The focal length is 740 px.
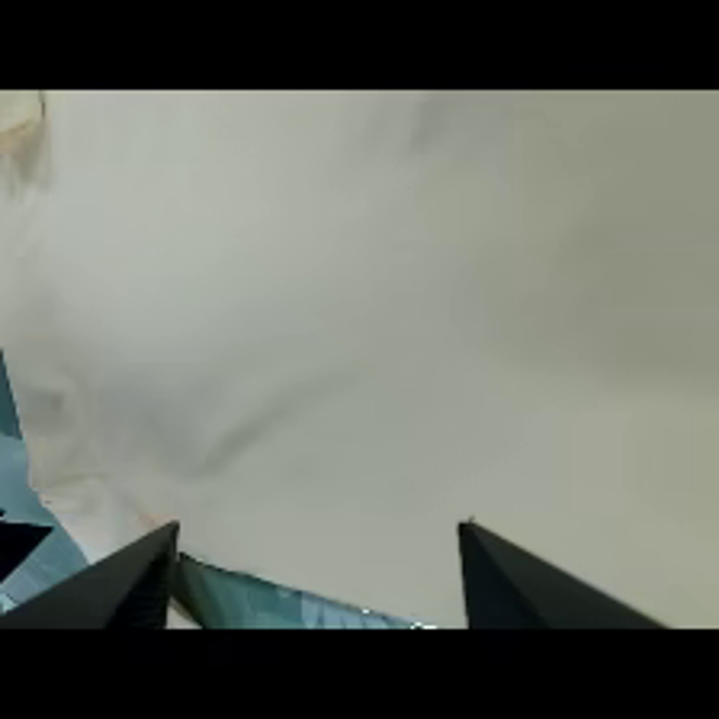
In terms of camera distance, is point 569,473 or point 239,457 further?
point 239,457

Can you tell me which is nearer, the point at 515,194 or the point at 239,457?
the point at 515,194

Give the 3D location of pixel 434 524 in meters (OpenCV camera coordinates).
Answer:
(0.047, 0.048, 0.283)

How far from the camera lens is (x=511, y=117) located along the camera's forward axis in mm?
218

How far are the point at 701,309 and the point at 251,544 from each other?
265 mm

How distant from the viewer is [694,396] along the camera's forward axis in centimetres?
19.5

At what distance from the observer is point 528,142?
216 mm

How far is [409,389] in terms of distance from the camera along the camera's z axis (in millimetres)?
277

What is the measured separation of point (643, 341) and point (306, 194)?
147 mm

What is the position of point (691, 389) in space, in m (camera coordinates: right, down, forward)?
(0.100, -0.003, 0.195)

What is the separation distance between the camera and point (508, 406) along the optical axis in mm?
242

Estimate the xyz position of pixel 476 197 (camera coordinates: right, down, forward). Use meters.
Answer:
(0.052, -0.064, 0.233)

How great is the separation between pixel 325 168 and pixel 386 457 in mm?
116

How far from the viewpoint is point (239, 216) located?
330mm

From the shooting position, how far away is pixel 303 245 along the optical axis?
0.304m

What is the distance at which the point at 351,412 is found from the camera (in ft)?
1.004

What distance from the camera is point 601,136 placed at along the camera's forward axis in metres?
0.199

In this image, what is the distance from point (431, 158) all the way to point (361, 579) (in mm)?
182

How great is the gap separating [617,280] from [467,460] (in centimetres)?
8.5

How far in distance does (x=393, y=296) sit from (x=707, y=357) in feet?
0.367
